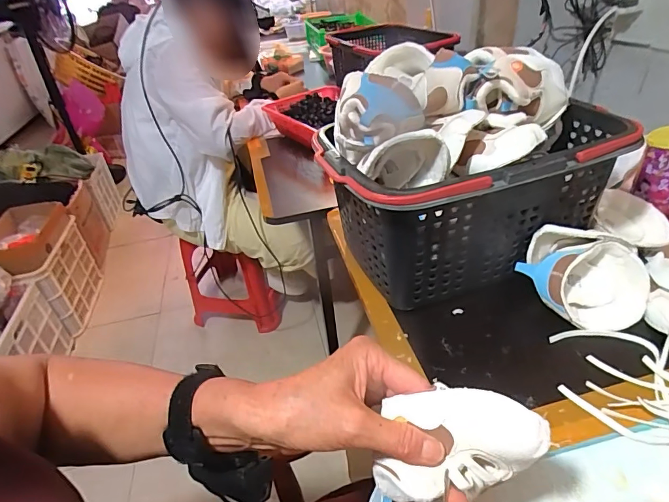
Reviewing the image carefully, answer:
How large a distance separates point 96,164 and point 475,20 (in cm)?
203.4

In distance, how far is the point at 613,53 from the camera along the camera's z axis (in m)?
0.816

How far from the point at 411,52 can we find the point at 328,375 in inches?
16.49

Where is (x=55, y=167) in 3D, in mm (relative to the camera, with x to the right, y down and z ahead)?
(-1377, -412, 2089)

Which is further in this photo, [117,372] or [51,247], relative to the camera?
[51,247]

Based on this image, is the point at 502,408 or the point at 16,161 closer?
the point at 502,408

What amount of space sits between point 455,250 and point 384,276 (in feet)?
0.302

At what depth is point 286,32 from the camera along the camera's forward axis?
7.467 ft

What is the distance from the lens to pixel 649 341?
45.6cm

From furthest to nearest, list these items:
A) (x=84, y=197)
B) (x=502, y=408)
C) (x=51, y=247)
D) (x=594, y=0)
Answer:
(x=84, y=197) > (x=51, y=247) > (x=594, y=0) > (x=502, y=408)

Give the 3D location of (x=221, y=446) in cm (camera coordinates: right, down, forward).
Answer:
(-8.1, 14.0, 30.2)

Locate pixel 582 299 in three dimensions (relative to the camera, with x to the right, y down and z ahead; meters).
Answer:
(0.292, 0.057, 0.498)

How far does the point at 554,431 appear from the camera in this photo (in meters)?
0.389

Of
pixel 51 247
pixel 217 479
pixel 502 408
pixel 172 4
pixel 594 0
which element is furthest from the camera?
pixel 51 247

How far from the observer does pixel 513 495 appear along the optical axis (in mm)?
345

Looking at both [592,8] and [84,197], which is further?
[84,197]

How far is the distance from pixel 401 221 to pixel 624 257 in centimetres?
27.1

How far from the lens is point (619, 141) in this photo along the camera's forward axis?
0.466 metres

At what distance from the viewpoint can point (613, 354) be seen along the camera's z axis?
45.1 cm

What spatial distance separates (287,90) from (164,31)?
34.6 cm

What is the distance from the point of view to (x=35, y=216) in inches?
66.74

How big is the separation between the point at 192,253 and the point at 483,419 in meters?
1.311

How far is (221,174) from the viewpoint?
3.928ft
